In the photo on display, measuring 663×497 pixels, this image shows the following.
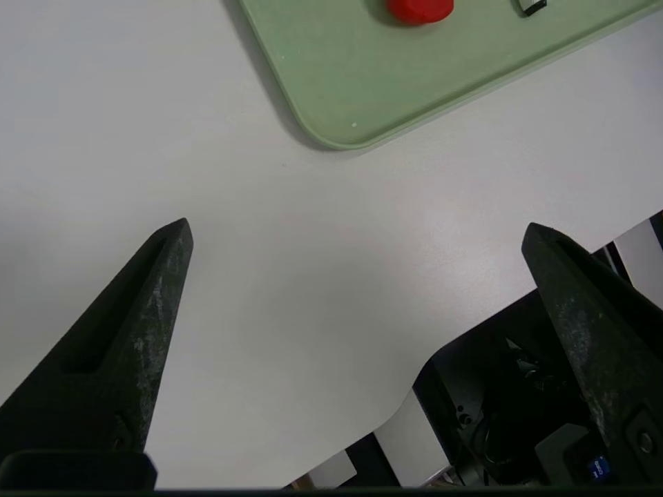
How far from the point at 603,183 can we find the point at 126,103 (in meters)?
0.331

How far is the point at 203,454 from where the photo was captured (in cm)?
26.2

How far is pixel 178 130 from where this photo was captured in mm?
258

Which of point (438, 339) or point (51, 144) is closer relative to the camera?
point (51, 144)

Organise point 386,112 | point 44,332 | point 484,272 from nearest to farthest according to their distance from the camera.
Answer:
point 44,332, point 386,112, point 484,272

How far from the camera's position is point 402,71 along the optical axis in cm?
29.0

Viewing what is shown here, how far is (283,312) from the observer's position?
274 millimetres

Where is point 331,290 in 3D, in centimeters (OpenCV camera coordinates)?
(0.0, 2.6, 28.1)

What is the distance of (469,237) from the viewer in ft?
1.000

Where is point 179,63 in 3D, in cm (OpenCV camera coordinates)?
(-8.9, -10.8, 25.8)

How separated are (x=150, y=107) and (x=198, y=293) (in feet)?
0.366

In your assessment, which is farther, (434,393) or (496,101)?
(434,393)

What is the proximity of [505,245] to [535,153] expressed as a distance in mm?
69

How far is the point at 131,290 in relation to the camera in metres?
0.093

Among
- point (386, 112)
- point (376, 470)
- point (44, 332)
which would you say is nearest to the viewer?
point (44, 332)

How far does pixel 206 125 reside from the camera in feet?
0.860

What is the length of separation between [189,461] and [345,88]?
0.807 ft

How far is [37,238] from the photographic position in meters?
0.240

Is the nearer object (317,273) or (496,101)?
(317,273)

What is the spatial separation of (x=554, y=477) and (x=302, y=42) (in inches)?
16.72

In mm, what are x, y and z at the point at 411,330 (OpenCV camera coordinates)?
(53, 54, 295)

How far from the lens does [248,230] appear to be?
0.269 meters

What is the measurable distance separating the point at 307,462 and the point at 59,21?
0.295m
